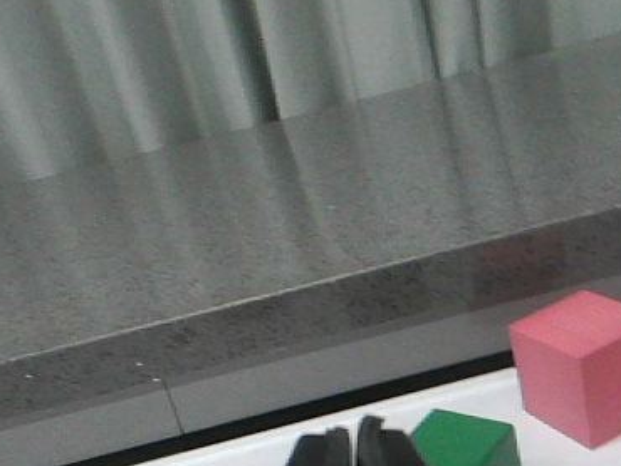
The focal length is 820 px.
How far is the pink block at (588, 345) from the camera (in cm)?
47.8
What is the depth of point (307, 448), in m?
0.105
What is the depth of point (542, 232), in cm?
51.4
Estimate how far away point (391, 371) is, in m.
0.559
